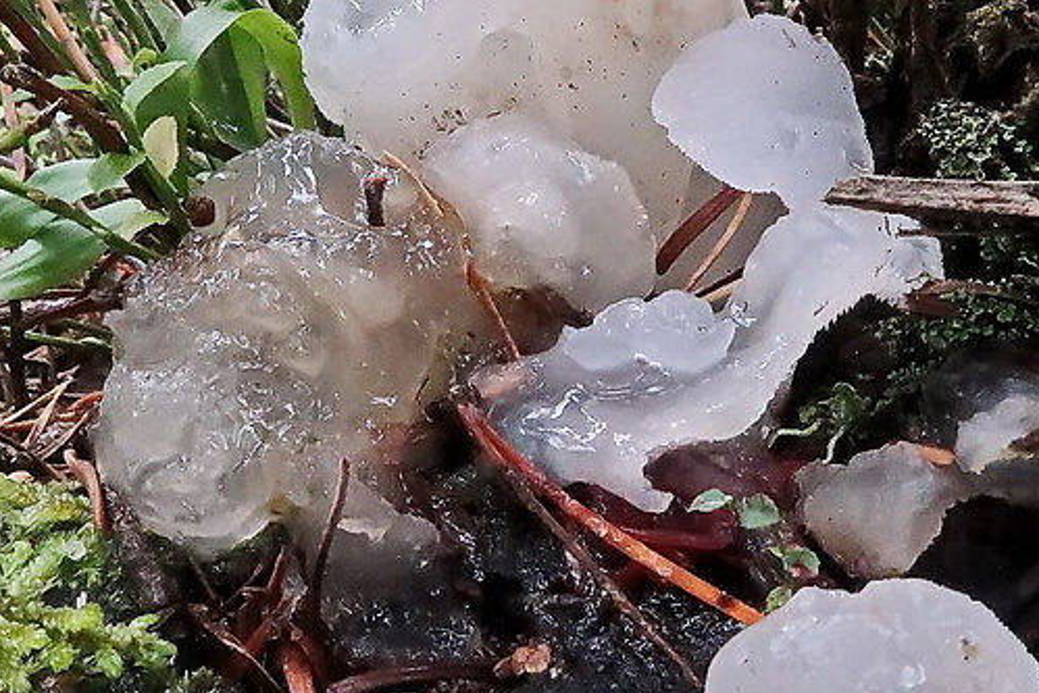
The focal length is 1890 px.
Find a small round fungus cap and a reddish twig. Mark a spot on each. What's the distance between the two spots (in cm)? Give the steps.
Small round fungus cap: pixel (765, 109), depth ≈ 21.9 cm
Reddish twig: pixel (600, 523), depth ≈ 20.3 cm
Difference in the image plane ≈ 5.0 cm
Depth difference = 21.9 - 20.3 = 1.6 cm
Total distance = sqrt(difference in the image plane^2 + depth difference^2) = sqrt(5.0^2 + 1.6^2) = 5.2 cm
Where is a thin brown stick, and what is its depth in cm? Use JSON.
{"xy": [998, 207], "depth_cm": 19.6}
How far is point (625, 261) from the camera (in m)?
0.222
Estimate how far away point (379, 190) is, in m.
0.210
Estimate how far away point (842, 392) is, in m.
0.209
